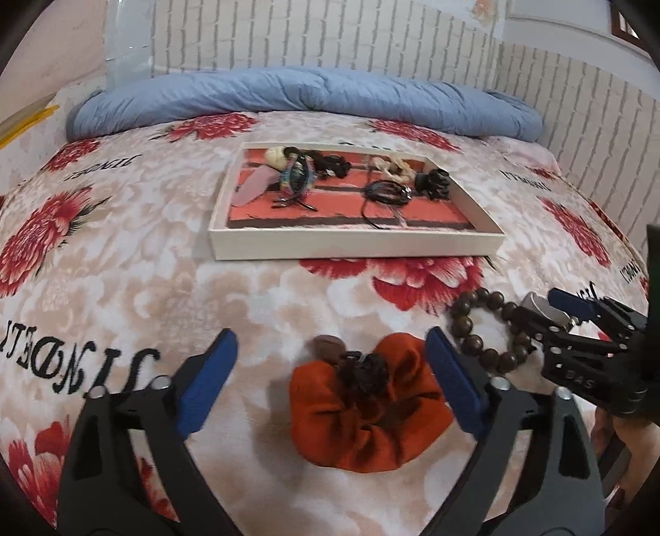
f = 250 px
the spot at pixel (427, 112)-the spot at pixel (243, 72) closer to camera: The spot at pixel (243, 72)
the spot at pixel (124, 316) camera distance: 15.8 cm
depth to the spot at pixel (342, 194): 32.6 cm
camera distance the spot at pixel (365, 128) minus the spot at pixel (470, 244): 36.0 cm
the spot at pixel (357, 50) camera range: 87.7 cm
